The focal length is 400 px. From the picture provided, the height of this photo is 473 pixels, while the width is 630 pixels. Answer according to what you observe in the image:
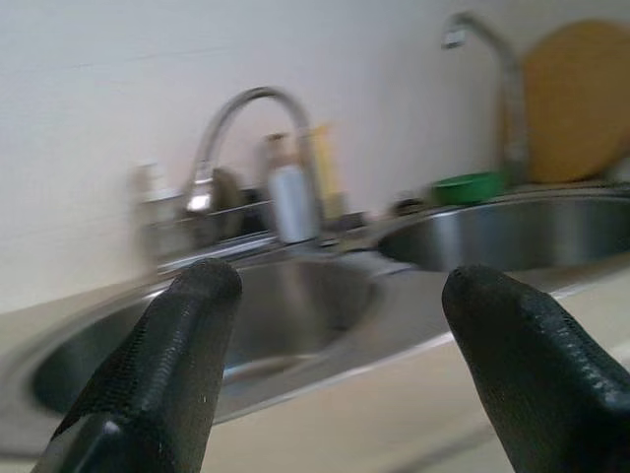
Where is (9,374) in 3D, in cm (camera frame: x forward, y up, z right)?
(38.6, -13.4, -29.9)

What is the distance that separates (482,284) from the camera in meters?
0.088

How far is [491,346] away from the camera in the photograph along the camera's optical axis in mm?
80

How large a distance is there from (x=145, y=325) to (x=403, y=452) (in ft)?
0.498

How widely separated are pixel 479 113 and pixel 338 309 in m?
0.579

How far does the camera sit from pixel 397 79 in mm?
803

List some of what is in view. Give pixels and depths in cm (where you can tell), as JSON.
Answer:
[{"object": "green bowl", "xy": [467, 186], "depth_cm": 74.7}, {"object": "round wooden board", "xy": [581, 99]}, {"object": "white bottle", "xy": [293, 202], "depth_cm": 68.5}, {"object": "curved tap", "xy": [222, 115]}]

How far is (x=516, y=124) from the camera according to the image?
0.831 metres

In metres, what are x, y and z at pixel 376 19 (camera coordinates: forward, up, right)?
(0.784, 0.428, 0.116)

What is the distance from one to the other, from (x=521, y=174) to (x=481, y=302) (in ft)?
2.788

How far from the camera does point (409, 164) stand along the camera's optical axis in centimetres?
82.7

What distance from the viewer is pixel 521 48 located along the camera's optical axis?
2.728ft

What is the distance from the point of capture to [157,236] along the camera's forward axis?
2.088ft

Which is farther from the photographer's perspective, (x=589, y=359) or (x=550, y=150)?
(x=550, y=150)

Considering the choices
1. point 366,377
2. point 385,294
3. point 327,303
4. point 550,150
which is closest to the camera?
point 366,377

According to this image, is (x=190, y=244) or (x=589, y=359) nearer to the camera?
(x=589, y=359)

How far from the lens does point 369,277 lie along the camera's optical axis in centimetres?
46.6

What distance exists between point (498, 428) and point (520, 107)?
34.97 inches
